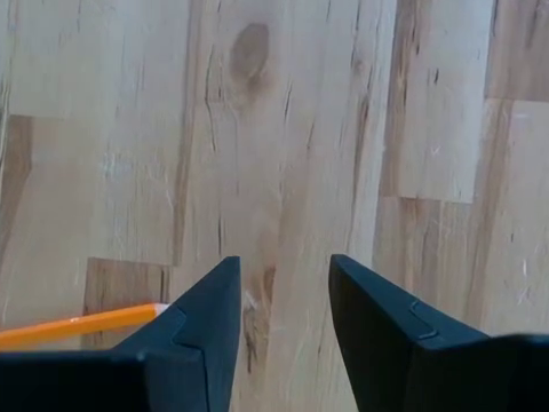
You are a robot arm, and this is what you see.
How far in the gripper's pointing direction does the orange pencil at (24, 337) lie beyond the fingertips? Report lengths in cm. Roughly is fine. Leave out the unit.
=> 4
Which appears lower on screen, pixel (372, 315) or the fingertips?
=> pixel (372, 315)
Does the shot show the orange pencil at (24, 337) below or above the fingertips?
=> below
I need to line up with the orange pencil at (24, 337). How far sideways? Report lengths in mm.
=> 116 to the left
